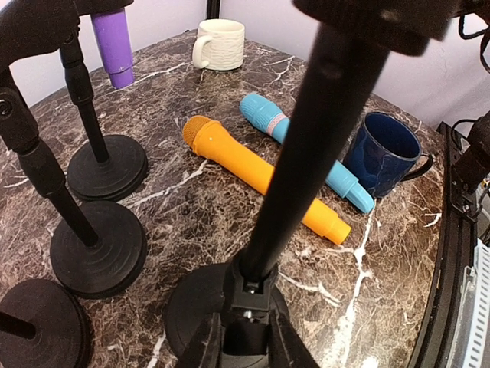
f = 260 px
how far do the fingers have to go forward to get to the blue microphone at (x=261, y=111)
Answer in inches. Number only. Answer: 11.9
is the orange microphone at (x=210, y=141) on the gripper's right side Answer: No.
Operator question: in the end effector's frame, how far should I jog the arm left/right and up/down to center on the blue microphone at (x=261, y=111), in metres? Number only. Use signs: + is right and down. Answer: [+0.027, -0.036]
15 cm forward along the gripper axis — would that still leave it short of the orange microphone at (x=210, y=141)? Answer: Yes.
